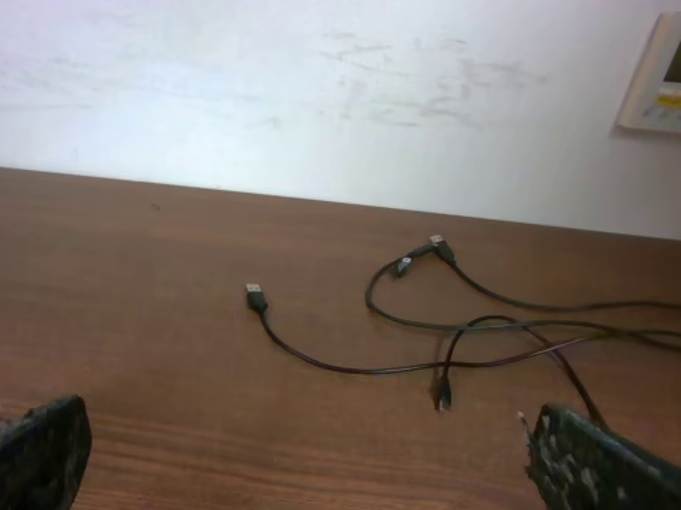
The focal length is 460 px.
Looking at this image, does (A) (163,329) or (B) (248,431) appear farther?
(A) (163,329)

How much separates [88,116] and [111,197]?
11.5 centimetres

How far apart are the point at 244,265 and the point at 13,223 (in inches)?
10.39

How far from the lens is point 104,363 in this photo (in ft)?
1.061

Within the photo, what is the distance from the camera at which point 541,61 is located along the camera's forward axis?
53.8 centimetres

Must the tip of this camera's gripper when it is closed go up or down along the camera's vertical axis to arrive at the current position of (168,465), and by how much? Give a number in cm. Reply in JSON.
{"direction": "down", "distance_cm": 8.8}

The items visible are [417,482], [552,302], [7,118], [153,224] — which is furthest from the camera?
[7,118]

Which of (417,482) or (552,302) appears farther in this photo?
(552,302)

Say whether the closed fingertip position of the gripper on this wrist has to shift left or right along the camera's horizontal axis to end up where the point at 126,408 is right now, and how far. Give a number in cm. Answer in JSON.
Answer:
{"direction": "left", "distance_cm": 13.4}

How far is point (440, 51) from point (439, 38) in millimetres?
14

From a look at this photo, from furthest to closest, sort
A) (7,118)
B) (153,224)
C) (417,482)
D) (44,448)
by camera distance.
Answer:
(7,118) > (153,224) > (417,482) > (44,448)

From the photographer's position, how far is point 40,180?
0.580 metres

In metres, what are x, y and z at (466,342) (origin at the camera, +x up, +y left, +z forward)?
(-0.074, -0.106, 0.397)

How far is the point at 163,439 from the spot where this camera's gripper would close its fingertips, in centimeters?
22.3

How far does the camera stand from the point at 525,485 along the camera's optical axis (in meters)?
0.283

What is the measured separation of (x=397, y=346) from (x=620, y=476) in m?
0.314

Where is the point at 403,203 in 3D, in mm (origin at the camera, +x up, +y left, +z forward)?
(70, -84, 627)

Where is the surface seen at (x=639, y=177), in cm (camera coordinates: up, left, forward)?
(9.9, -38.0, 60.5)

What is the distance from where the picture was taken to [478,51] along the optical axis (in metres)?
0.533

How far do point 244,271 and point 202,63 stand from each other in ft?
0.895

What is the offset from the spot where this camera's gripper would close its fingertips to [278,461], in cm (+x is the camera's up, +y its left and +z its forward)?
(-9.0, 3.2, 18.1)

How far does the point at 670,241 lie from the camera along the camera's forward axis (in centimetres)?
64.1

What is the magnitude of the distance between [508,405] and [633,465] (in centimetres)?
29.1

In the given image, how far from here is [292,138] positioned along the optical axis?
0.586 meters

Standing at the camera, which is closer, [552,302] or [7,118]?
[552,302]

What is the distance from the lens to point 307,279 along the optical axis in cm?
45.1

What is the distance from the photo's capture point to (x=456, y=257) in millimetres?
529
